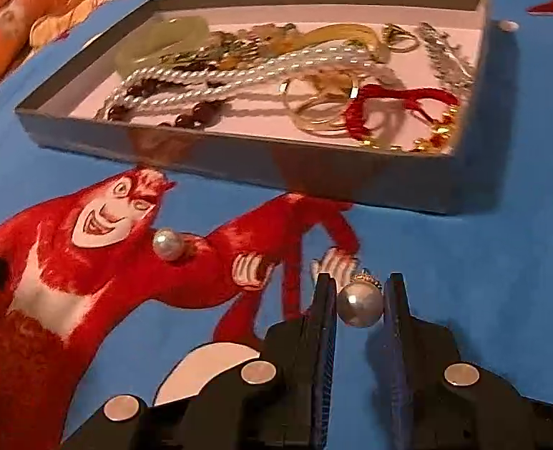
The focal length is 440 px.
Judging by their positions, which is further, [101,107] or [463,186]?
[101,107]

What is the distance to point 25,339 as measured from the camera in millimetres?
178

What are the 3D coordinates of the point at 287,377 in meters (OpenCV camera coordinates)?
(0.001, 0.030, 0.083)

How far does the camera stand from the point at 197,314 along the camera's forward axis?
0.554 feet

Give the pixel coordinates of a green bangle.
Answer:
[157,39]

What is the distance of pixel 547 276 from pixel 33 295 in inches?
8.93

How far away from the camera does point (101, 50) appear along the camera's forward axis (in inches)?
12.93

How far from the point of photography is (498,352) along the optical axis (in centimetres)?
12.6

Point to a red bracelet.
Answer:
(407, 99)

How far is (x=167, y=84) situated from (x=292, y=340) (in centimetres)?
24.0

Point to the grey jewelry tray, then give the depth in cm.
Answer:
(242, 156), 19.1 cm

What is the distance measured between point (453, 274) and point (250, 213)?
0.09 m

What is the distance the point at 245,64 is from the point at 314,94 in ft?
0.19

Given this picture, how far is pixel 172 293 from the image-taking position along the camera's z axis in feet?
0.58

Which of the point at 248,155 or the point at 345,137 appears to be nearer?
the point at 248,155

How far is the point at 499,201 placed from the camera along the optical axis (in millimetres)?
163

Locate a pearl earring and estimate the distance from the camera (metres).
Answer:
(360, 304), 0.119 metres

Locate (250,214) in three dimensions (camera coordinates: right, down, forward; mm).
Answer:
(-12, -4, 195)

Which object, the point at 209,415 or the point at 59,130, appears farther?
the point at 59,130

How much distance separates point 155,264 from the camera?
190 millimetres

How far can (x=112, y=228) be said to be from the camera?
210mm
